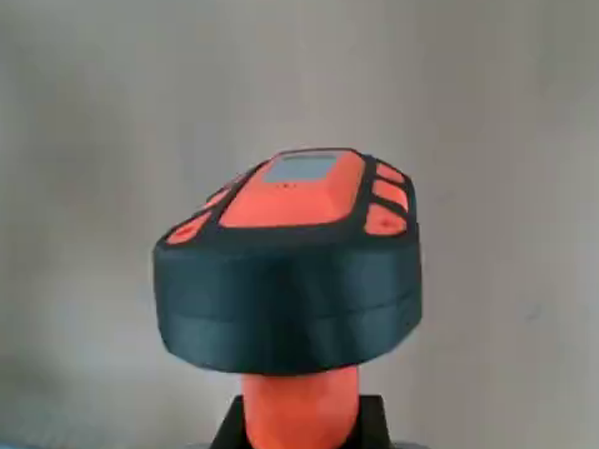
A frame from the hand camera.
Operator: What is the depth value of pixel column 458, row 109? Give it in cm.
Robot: 29.7 cm
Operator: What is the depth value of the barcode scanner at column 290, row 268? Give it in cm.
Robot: 10.5 cm
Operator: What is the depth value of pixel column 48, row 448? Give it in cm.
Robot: 56.0 cm
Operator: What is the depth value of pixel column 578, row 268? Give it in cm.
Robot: 29.4 cm
